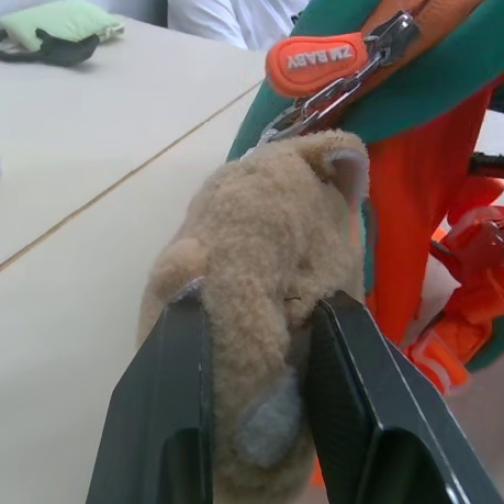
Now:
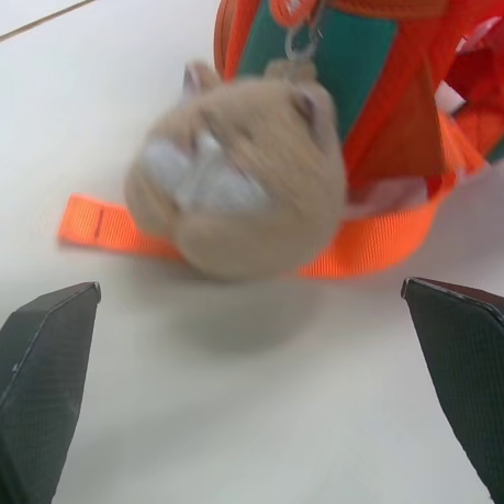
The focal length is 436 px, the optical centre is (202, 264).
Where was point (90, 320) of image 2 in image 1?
on the gripper
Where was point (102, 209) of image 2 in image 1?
hidden
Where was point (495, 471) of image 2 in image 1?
on the gripper
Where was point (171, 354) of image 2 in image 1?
out of view
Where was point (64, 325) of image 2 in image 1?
on the gripper
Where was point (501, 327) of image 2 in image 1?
on the gripper
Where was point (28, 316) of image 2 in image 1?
on the gripper
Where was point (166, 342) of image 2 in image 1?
out of view
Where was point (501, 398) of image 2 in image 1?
on the gripper
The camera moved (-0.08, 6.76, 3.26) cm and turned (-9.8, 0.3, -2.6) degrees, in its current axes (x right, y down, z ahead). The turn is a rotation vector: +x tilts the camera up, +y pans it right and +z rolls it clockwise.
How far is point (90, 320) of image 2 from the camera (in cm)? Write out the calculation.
Same point in image 1: it moves with the camera, so can't triangulate
Depth by eye ≈ 9.4 cm
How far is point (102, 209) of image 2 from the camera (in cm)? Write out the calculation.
Same point in image 1: hidden, so can't triangulate
Depth by eye ≈ 18.8 cm
